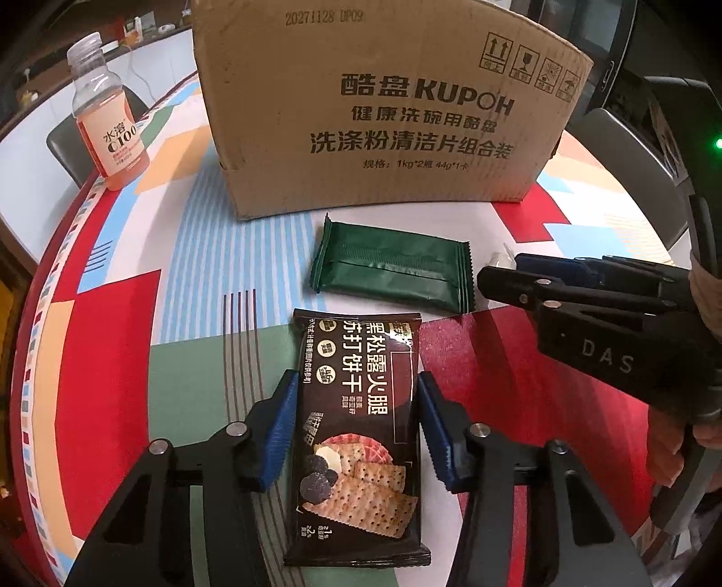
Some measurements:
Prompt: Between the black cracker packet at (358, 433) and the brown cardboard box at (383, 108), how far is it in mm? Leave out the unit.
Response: 155

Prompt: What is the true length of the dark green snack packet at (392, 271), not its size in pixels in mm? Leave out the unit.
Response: 92

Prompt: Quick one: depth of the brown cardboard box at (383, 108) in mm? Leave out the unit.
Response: 118

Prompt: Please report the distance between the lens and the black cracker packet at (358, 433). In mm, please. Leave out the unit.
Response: 101

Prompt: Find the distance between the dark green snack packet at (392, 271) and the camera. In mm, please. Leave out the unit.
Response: 150

